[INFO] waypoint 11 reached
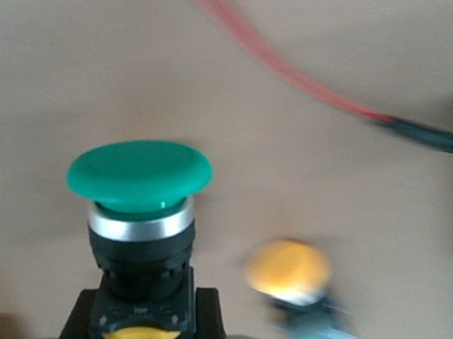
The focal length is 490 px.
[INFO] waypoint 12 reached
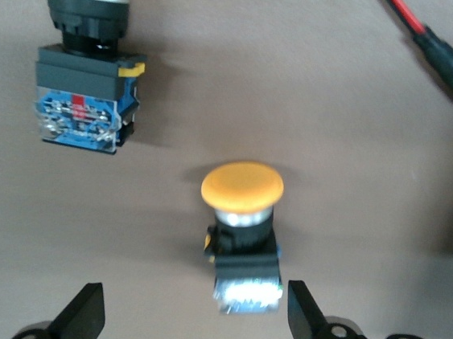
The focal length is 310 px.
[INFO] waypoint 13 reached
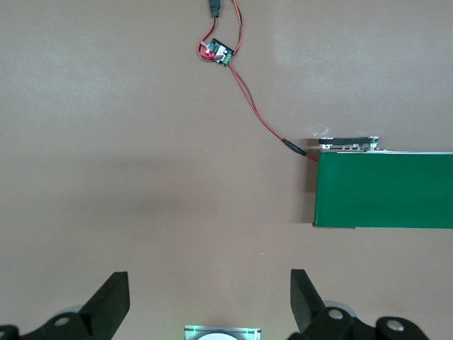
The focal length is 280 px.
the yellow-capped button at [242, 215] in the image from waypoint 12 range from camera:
0.143 m
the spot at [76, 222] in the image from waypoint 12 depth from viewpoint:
0.182 m
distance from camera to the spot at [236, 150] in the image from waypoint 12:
0.162 m
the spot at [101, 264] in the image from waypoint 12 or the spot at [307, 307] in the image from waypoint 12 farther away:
The spot at [101, 264] in the image from waypoint 12
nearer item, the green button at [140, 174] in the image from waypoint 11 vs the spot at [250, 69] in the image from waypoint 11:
The green button at [140, 174] in the image from waypoint 11
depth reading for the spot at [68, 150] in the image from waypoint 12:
0.163 m
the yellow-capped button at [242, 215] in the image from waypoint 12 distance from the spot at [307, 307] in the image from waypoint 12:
0.046 m
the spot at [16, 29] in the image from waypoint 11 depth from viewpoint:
0.233 m
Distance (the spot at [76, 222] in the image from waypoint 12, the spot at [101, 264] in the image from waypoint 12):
0.033 m
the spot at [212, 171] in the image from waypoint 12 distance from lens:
0.167 m
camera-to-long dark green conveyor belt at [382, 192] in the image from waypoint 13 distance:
0.521 m
